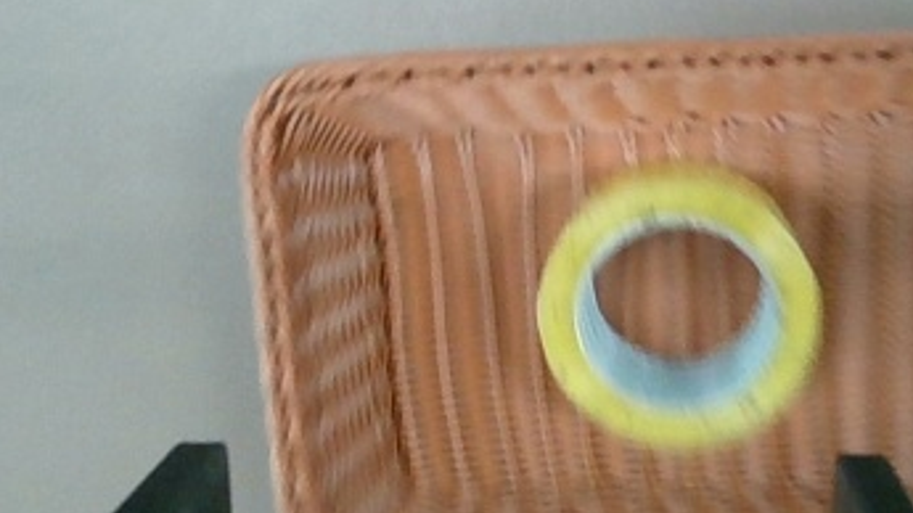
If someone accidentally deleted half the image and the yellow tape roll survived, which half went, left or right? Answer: left
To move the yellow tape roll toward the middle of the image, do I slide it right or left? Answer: left
